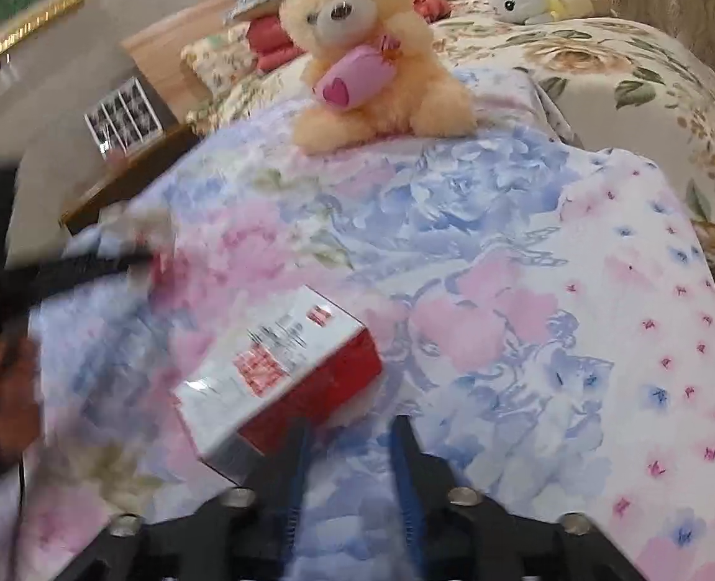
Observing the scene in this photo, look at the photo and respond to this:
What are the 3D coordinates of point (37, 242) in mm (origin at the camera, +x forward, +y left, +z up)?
(1117, 1260, 231)

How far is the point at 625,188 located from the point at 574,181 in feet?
0.12

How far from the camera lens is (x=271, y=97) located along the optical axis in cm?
91.3

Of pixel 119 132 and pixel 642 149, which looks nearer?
pixel 642 149

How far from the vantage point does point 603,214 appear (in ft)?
0.65

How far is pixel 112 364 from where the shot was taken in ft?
0.81

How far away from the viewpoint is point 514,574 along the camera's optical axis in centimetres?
4.8

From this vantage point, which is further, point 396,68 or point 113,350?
point 396,68

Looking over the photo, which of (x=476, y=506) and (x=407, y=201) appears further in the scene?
(x=407, y=201)

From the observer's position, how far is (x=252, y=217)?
1.093ft

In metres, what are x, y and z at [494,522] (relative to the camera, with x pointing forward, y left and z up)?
(0.064, -0.028, -0.046)

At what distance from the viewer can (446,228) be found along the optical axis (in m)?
0.23

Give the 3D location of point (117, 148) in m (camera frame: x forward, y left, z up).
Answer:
(1.037, 0.792, 0.499)

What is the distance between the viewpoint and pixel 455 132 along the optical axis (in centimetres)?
31.0

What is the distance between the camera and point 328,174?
1.115 ft

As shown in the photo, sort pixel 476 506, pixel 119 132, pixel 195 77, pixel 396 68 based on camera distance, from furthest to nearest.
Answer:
pixel 195 77, pixel 119 132, pixel 396 68, pixel 476 506

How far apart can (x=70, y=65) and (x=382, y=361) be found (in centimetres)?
165.7

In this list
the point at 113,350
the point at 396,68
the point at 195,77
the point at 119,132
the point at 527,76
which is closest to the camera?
the point at 113,350

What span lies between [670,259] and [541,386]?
4.52 inches

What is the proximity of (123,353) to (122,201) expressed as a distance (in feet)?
3.28

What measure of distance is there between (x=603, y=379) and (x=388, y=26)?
1.021 feet

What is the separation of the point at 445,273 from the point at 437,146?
158 mm
